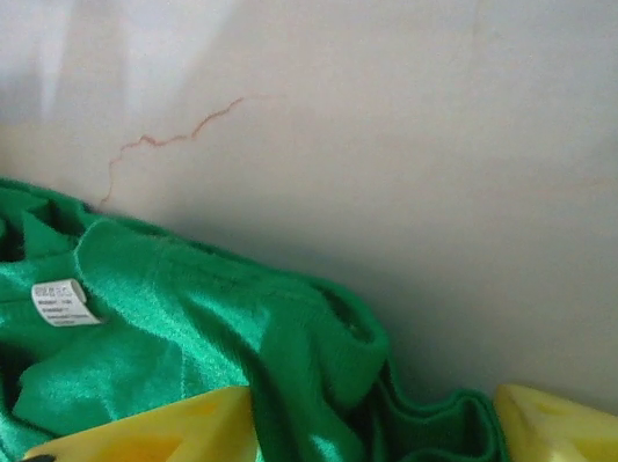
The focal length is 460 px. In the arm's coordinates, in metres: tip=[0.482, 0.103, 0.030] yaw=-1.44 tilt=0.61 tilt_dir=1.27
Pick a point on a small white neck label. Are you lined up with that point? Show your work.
Small white neck label: at (64, 303)
Where the gripper would land if lowered straight down: (375, 408)
Error right in the picture ≈ -0.123 m
Error up in the picture ≈ 0.000 m
Picture right, in the arm's axes = (cos(yaw), sin(yaw)) = (cos(-1.44), sin(-1.44)) = (0.130, -0.991)
Picture up, in the arm's axes = (-sin(yaw), cos(yaw)) = (0.991, 0.130)
Move = error right × picture right + error up × picture up = -0.123 × (0.130, -0.991) + 0.000 × (0.991, 0.130) = (-0.016, 0.122) m
Target = tip + move = (0.482, 0.103) + (-0.016, 0.122) = (0.466, 0.225) m
Length of the move = √((-0.016)² + 0.122²) = 0.123 m
Lined up (within 0.02 m)? 0.123 ≥ 0.02, so no
